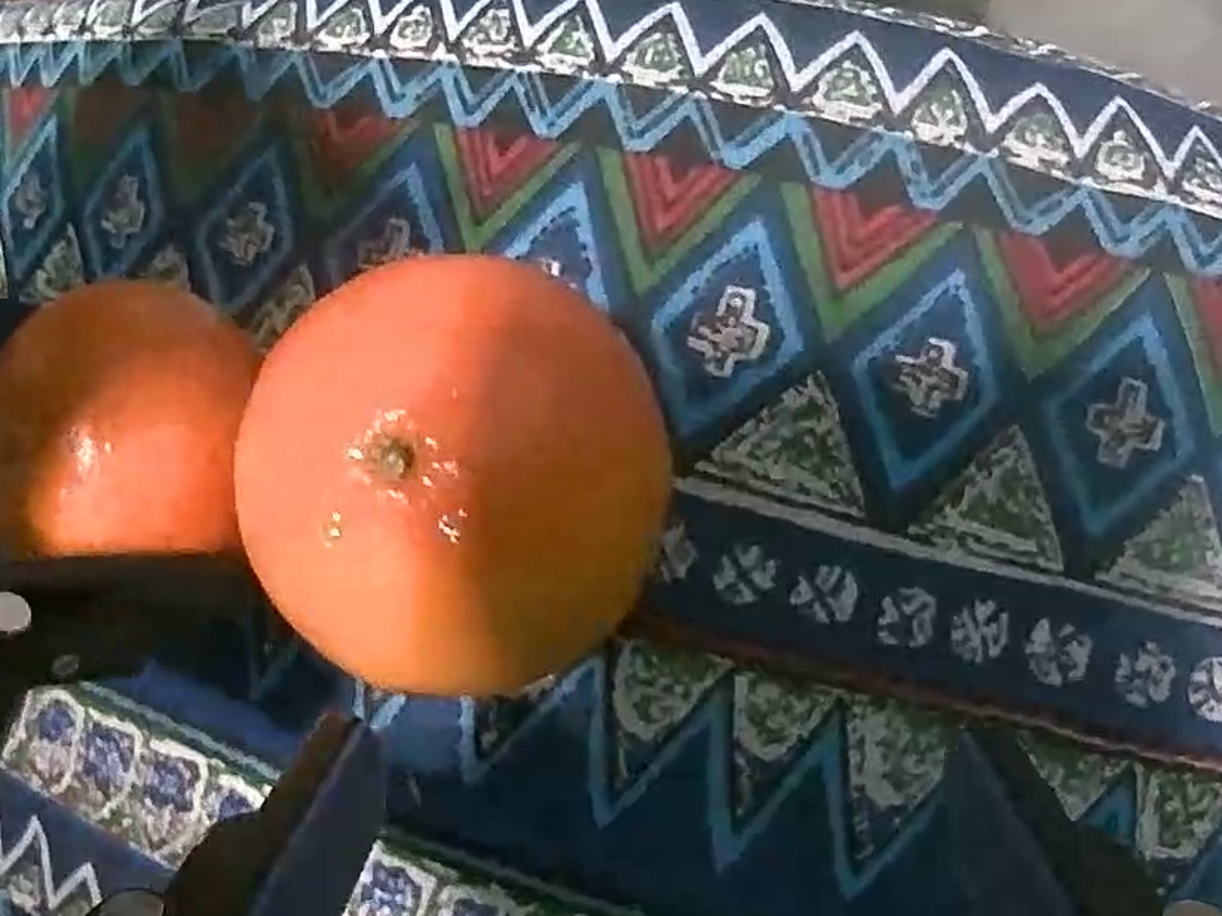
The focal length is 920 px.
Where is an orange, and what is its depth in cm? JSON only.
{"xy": [453, 459], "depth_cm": 11.3}
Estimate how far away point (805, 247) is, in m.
0.161
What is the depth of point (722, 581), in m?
0.160
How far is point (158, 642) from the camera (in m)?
0.126
